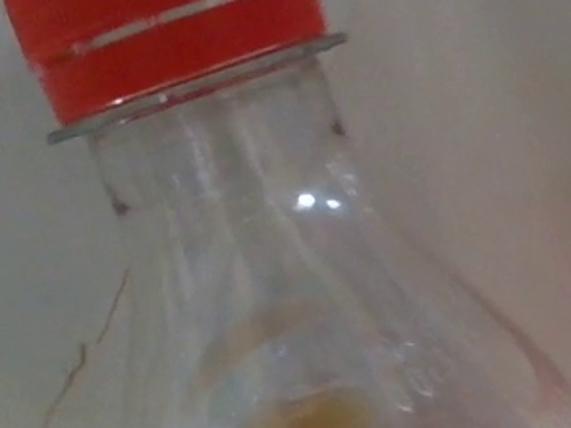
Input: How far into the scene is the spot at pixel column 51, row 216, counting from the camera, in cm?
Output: ~10.9 centimeters
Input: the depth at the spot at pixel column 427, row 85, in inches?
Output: ~4.8 inches
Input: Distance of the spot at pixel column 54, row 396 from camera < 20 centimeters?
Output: yep
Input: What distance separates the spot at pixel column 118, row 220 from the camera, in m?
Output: ~0.112 meters
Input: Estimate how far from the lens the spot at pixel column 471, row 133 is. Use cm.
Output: ~12.5 centimeters
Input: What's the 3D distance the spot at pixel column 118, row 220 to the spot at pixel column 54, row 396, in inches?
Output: ~1.1 inches
